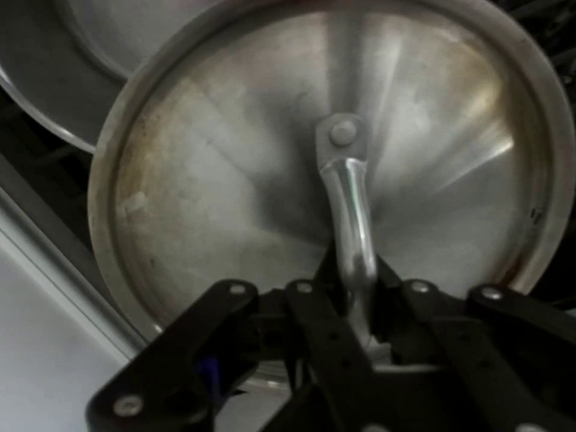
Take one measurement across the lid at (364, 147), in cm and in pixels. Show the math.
Actual span ~ 17.5 cm
Opposite edges: (91, 180), (573, 123)
Span in the image = sqrt((573 - 91)**2 + (180 - 123)**2) = 485 px
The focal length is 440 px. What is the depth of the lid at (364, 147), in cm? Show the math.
Distance from the camera = focal length * actual span / span in the image = 440 * 17.5 / 485 = 15.9 cm
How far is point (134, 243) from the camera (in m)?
0.172
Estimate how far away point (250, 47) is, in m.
0.147
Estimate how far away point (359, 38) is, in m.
0.144
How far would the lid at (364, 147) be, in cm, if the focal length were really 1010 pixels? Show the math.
Distance from the camera = focal length * actual span / span in the image = 1010 * 17.5 / 485 = 36.4 cm
